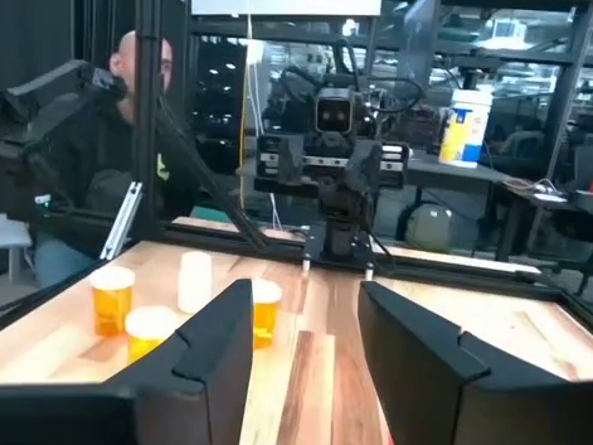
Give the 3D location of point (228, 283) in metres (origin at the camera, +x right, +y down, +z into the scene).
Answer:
(-0.104, 0.092, 0.616)

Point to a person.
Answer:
(129,77)

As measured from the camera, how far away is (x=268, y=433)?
13.36 inches

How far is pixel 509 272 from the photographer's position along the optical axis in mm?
761

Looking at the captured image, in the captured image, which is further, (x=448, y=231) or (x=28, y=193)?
(x=448, y=231)

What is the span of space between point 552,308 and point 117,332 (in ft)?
2.124

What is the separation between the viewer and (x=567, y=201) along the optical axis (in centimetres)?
214.3

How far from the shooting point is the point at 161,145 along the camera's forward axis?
0.709m

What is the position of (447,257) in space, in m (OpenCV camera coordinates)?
(0.305, 0.072, 0.847)

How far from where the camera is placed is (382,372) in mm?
89

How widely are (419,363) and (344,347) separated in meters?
0.429

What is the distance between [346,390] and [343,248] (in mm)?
332

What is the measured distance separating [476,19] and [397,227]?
5.494ft

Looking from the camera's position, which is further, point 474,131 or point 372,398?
point 474,131

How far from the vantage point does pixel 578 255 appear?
2742 mm

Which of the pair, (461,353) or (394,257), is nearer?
(461,353)

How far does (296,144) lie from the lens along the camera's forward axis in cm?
49.8

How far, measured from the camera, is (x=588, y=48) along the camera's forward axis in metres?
3.176
